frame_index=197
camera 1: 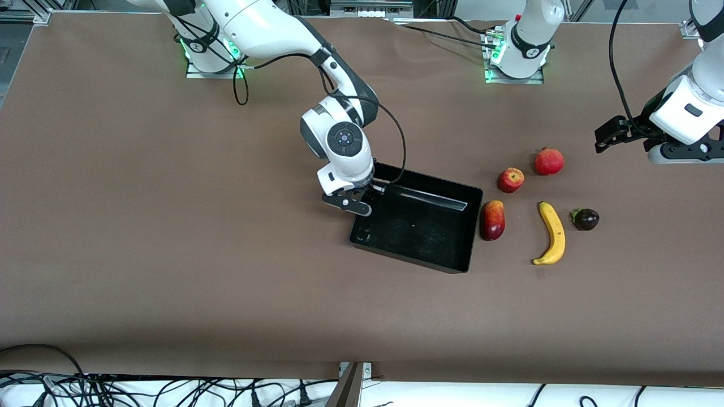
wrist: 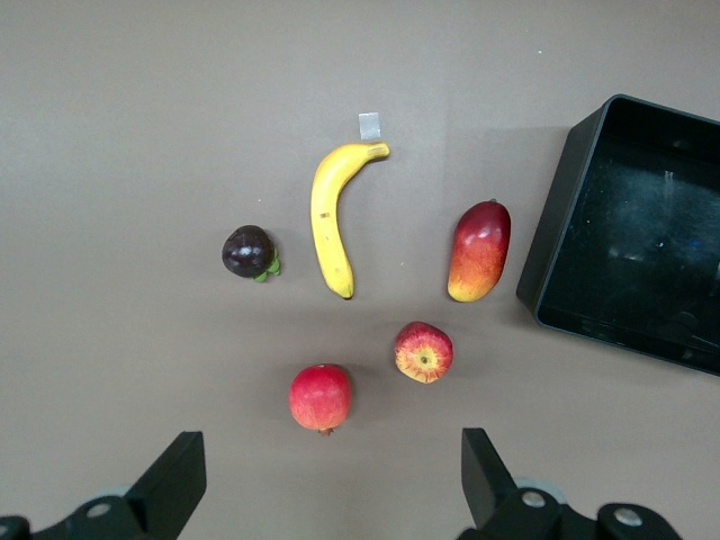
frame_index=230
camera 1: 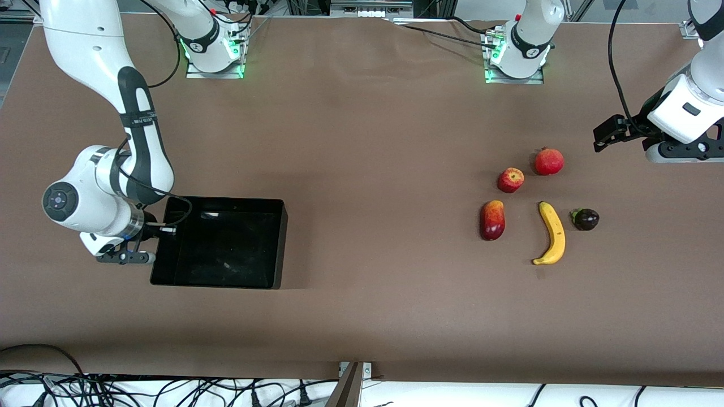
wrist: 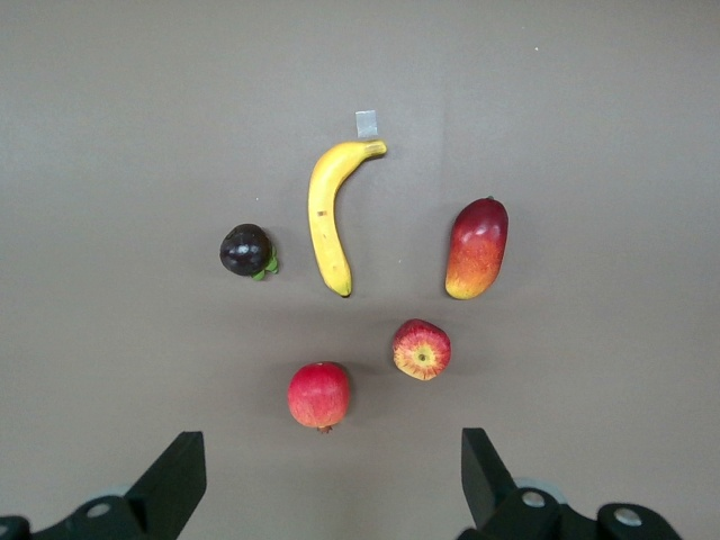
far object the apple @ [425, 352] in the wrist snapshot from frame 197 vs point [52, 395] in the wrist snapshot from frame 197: Point [52, 395] in the wrist snapshot from frame 197.
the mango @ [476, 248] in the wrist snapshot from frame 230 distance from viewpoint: 48 centimeters.
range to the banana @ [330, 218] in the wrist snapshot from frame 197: 50 centimeters.
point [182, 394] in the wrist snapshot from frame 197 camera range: 58 centimeters.
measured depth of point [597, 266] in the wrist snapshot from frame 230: 53 centimeters.
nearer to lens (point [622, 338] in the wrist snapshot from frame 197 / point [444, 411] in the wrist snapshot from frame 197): Point [622, 338] in the wrist snapshot from frame 197.
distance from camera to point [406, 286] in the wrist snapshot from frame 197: 55 centimeters.
